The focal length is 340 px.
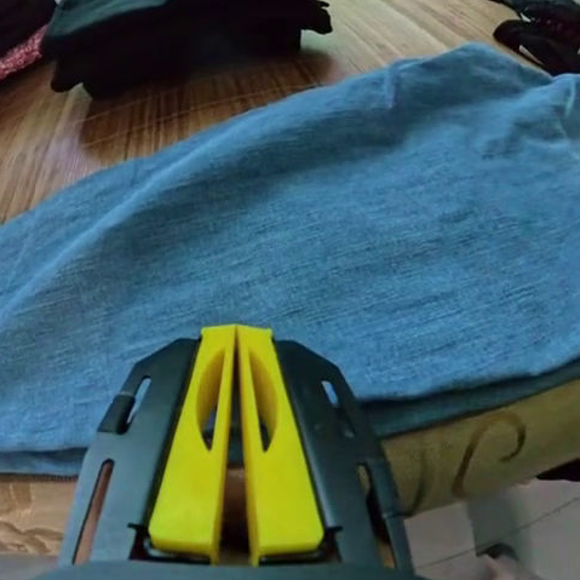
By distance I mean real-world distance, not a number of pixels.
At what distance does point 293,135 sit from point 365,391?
0.231 meters

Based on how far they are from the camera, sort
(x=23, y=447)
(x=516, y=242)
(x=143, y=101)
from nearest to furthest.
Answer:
1. (x=23, y=447)
2. (x=516, y=242)
3. (x=143, y=101)

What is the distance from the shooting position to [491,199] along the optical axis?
0.913ft

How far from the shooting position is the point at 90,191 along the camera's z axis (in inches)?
12.34

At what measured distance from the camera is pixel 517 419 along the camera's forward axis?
0.215 metres

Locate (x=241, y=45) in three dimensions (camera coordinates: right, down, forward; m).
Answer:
(-0.055, -0.354, 0.426)

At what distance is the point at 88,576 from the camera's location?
0.038 m

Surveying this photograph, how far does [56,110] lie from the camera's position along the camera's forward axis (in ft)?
1.497

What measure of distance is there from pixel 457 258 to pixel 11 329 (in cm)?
36.2

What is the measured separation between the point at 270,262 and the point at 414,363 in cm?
12.0

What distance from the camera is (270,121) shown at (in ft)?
1.010

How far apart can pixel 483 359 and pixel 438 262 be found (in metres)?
0.077

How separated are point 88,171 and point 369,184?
1.040 ft

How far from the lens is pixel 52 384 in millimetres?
211

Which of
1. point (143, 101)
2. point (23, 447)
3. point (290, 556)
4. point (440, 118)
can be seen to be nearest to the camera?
point (290, 556)

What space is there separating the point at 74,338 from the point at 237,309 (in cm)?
13.1

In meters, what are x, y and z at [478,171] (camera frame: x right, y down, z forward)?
(0.180, -0.115, 0.296)

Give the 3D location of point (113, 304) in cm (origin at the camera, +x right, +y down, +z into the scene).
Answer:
(-13.6, 0.9, 24.1)

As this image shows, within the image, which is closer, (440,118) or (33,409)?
(33,409)

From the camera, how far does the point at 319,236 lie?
25.3 centimetres

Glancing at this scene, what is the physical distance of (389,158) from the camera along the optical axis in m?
0.303

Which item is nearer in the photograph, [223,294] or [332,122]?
[223,294]

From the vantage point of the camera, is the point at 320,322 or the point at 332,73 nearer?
the point at 320,322
